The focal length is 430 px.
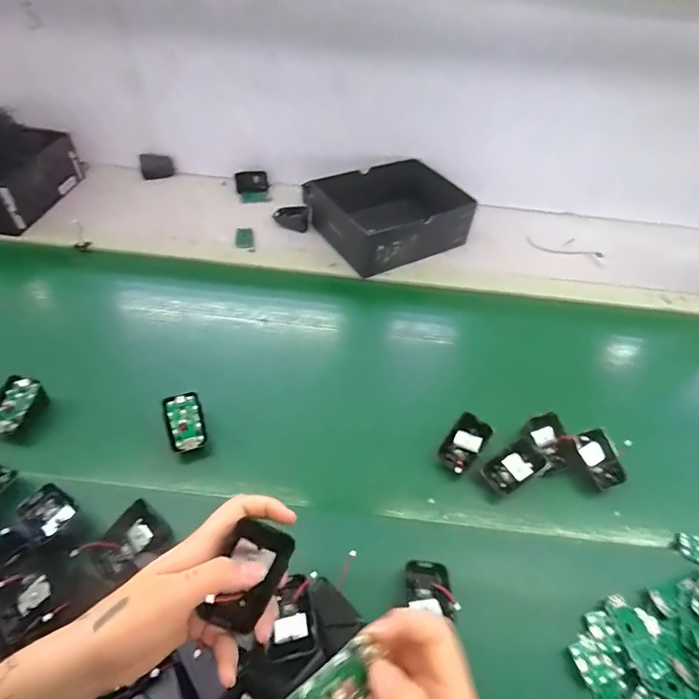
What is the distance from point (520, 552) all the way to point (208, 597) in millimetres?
346

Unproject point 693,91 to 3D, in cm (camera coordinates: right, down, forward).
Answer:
(64.3, -48.2, 80.2)

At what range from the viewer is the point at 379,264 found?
74.3cm

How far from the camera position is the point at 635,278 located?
2.672 feet

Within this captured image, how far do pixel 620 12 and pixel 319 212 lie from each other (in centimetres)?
61.9

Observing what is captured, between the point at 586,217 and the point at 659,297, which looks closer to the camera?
the point at 659,297

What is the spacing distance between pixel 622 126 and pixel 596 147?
0.055 meters

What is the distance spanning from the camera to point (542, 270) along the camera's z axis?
78.0cm

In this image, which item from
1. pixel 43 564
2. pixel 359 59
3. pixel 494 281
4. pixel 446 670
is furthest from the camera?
pixel 359 59

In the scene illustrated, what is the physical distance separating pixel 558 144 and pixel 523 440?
0.693 m

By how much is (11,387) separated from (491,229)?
80.8 centimetres

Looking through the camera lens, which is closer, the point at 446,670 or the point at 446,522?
the point at 446,670

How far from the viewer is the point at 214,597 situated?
0.258m

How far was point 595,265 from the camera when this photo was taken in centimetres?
82.8

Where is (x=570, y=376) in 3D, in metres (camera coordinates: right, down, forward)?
(0.346, 0.043, 0.673)

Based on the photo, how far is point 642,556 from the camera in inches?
17.93

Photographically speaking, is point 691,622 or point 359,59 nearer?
point 691,622

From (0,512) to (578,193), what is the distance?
3.645ft

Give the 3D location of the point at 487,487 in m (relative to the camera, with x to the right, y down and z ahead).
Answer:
(0.162, 0.162, 0.504)

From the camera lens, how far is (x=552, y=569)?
45.0cm

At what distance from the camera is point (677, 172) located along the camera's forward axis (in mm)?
880

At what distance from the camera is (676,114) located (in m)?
0.827

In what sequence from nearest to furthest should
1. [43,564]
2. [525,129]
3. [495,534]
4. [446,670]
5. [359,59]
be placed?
1. [446,670]
2. [43,564]
3. [495,534]
4. [525,129]
5. [359,59]
